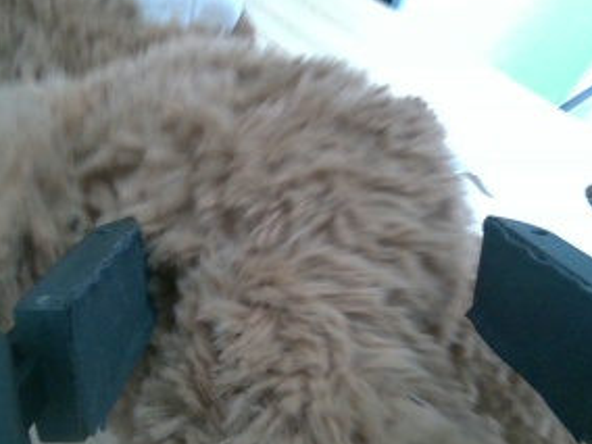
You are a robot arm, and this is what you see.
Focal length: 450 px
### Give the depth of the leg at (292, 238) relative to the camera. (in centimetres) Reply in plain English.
The leg at (292, 238) sits 8.5 centimetres from the camera.

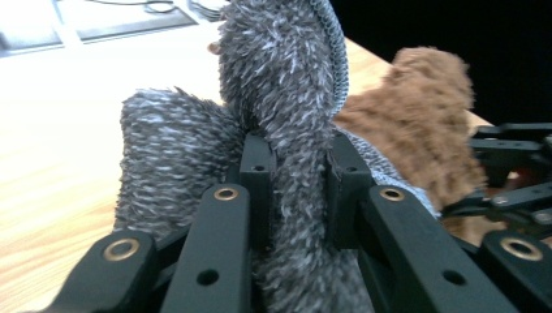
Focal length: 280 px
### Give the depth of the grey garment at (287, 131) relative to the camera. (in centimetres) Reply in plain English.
The grey garment at (287, 131) sits 9.5 centimetres from the camera.

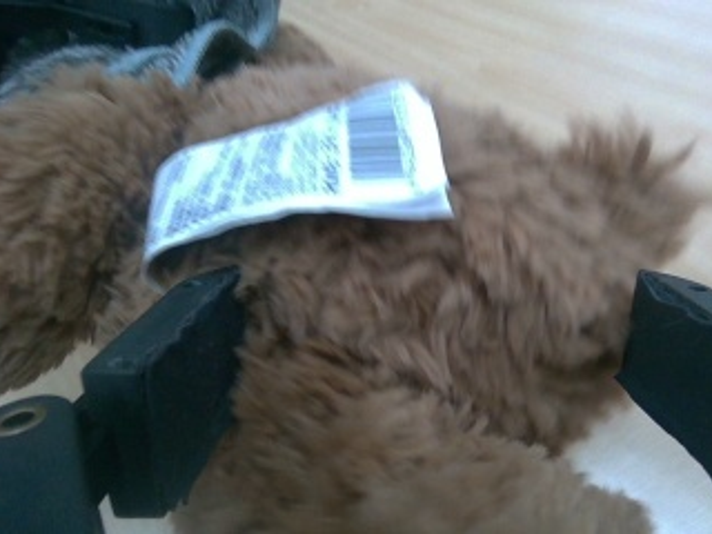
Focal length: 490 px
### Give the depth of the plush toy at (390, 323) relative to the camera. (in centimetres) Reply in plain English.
The plush toy at (390, 323) sits 9.0 centimetres from the camera.

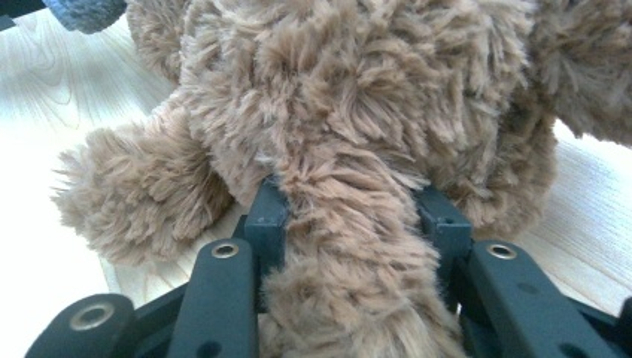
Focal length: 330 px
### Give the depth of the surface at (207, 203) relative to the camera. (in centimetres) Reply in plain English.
The surface at (207, 203) sits 14.8 centimetres from the camera.

